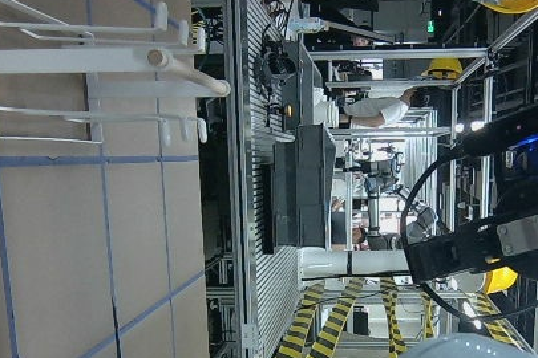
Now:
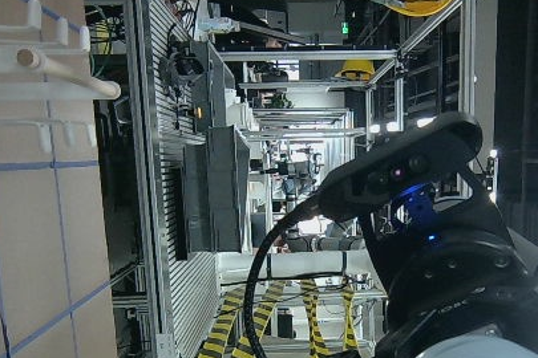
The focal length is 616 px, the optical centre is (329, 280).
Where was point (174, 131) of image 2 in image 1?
[265, 129]
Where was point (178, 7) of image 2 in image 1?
[272, 8]
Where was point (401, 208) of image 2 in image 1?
moved
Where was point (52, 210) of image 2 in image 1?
[157, 201]
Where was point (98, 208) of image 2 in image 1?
[197, 201]
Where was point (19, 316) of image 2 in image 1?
[127, 299]
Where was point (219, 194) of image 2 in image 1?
[306, 190]
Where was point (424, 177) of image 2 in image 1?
moved
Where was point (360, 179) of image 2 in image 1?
moved
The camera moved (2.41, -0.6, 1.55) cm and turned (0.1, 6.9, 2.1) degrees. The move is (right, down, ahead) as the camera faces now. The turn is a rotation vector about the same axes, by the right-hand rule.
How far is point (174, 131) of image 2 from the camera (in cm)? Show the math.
Same point in image 1: (265, 129)
Lens distortion: small
With the camera's turn undone = (265, 129) rotated by (-0.1, -6.9, -2.1) degrees = (183, 131)
Parallax in x = 183 - 174 = 9 px, too small to triangulate
Estimated depth ≈ 199.3 cm
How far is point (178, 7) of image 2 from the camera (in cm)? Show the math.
Same point in image 1: (272, 8)
Lens distortion: small
With the camera's turn undone = (272, 8) rotated by (-0.1, -6.9, -2.1) degrees = (186, 8)
Parallax in x = 186 - 178 = 8 px, too small to triangulate
Estimated depth ≈ 219.0 cm
